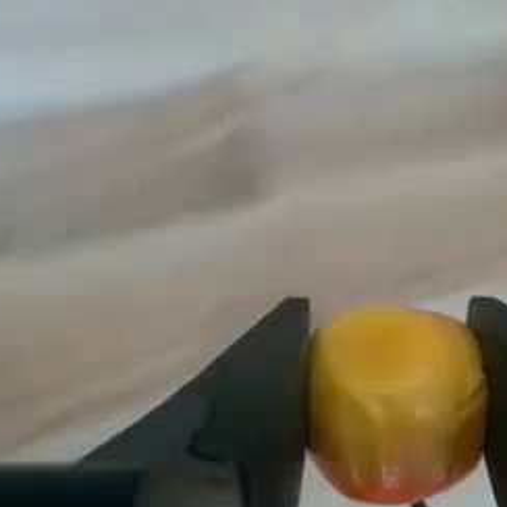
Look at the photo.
> Is the small orange-yellow fruit @ (399, 393) more than 1 centimetre in width? True or false?
True
